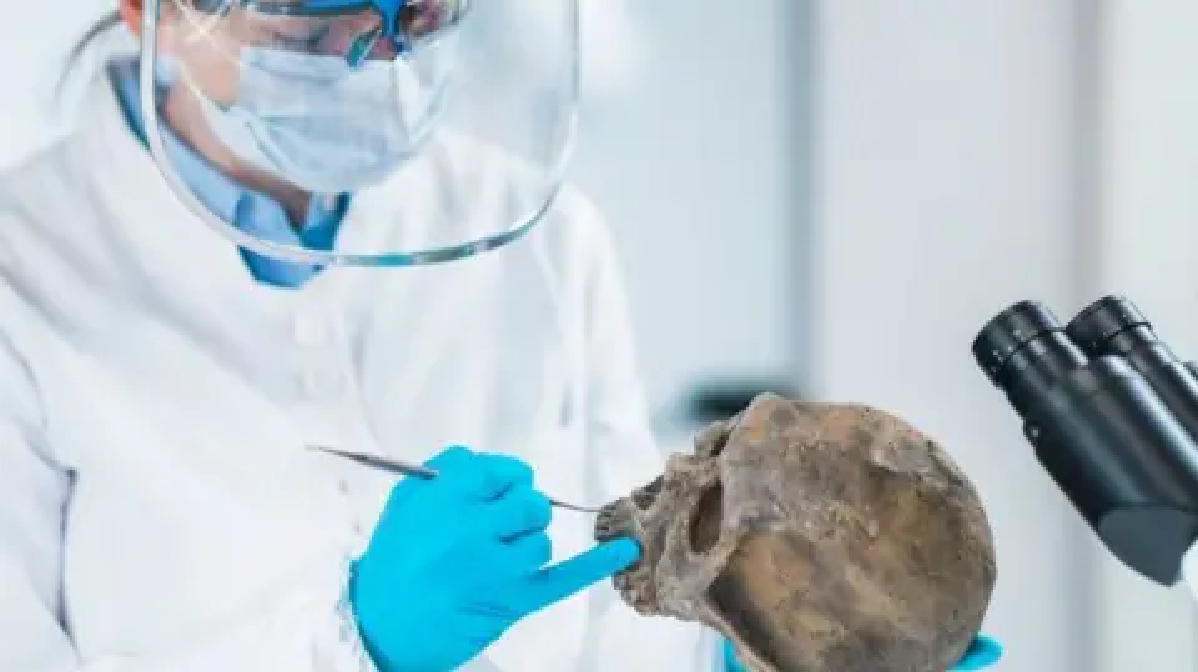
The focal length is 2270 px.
> Estimate, in the real 3D scene, the distance from the microscope eyepiece at (1027, 353) to the pointed metal tool at (415, 470).
Options: 60.5 cm | 116.0 cm | 31.6 cm
31.6 cm
> Determine whether the microscope eyepiece at (1027, 353) is wider than 9 cm.
Options: No | Yes
No
> the depth at the blue surgical mask?
Options: 193.9 cm | 127.0 cm
127.0 cm
